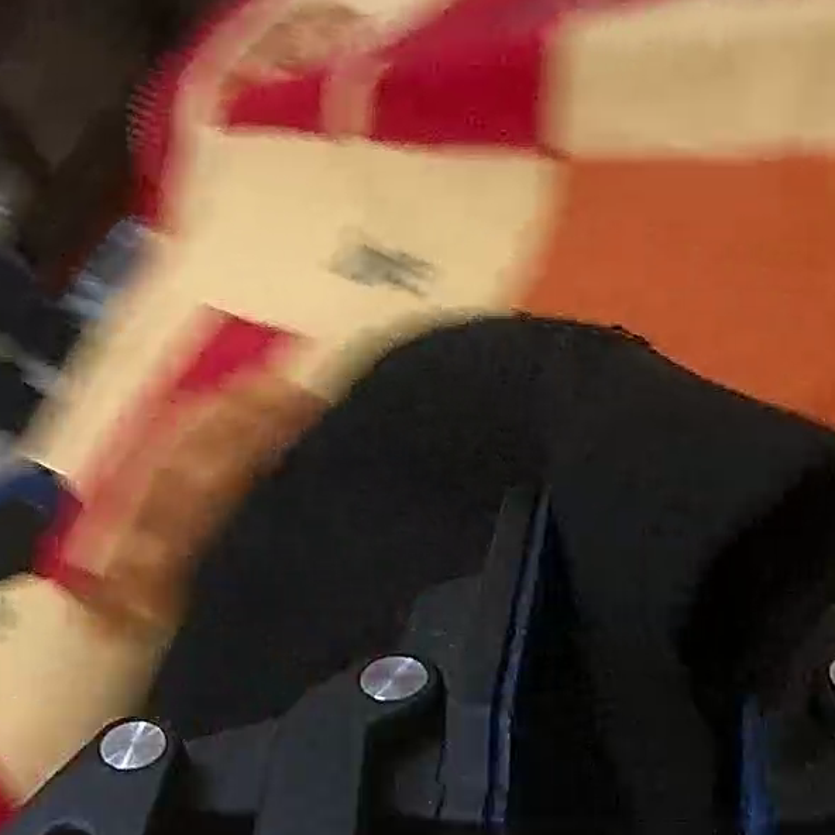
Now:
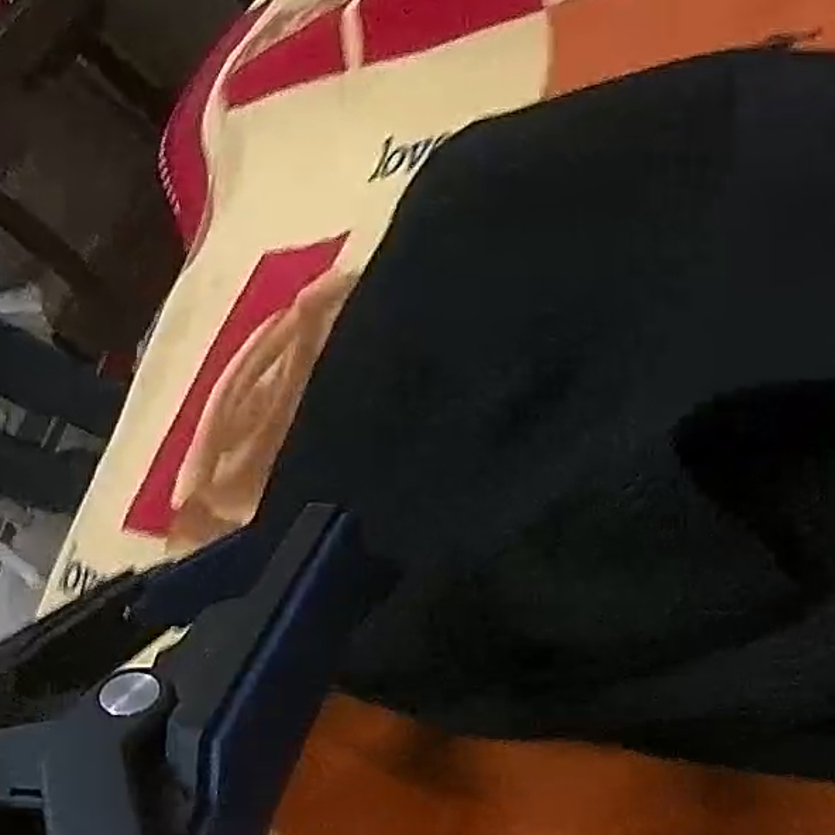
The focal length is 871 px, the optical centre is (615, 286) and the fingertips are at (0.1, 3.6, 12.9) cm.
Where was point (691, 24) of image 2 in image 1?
[705, 241]
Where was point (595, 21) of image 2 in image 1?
[605, 194]
